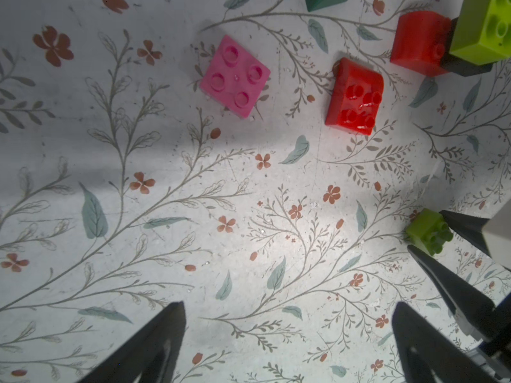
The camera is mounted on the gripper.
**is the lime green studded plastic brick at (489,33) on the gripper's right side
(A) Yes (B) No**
A

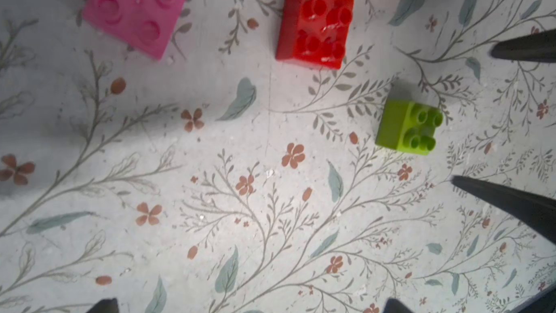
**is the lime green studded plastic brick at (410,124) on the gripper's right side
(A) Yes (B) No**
A

